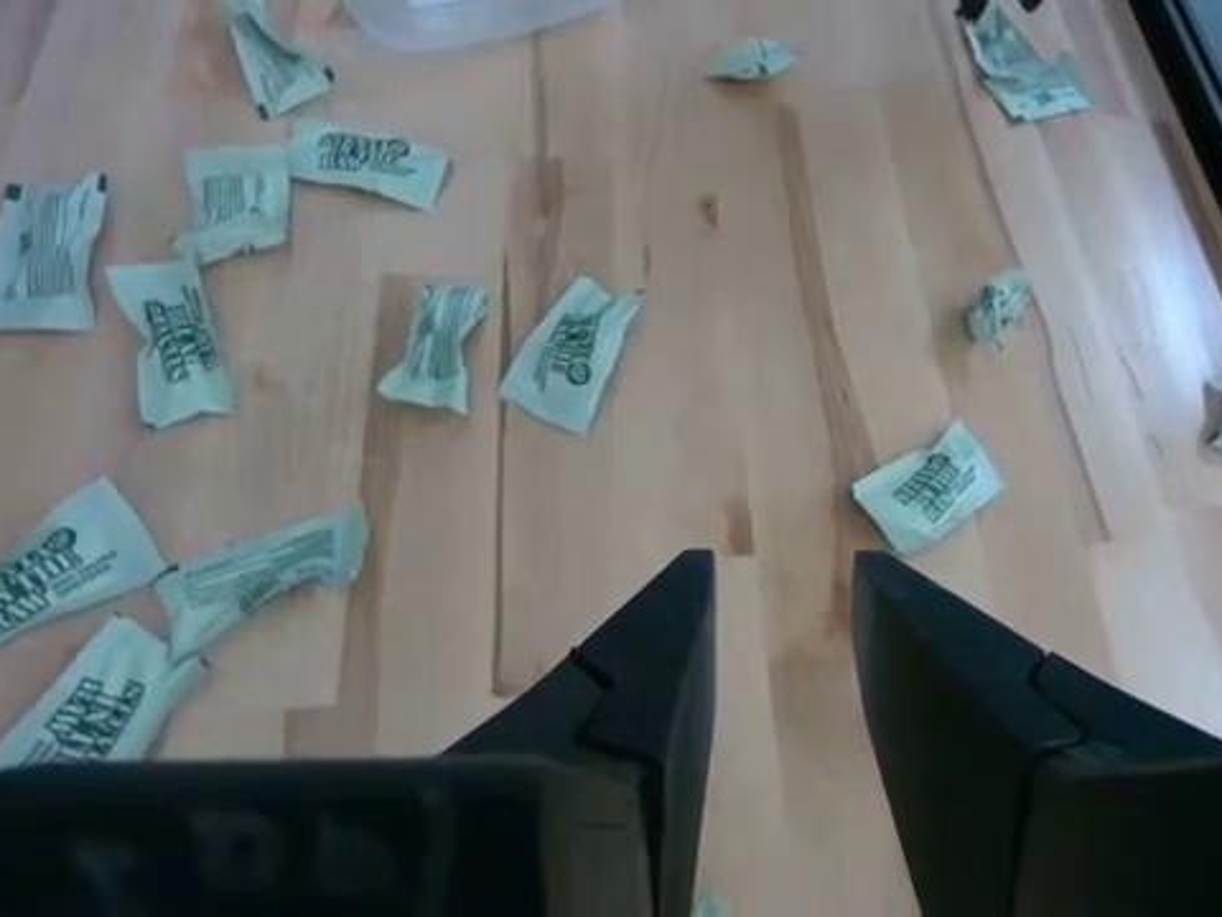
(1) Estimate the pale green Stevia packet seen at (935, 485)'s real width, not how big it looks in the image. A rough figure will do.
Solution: 3 centimetres
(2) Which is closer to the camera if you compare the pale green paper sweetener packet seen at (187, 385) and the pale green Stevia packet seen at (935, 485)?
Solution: the pale green paper sweetener packet
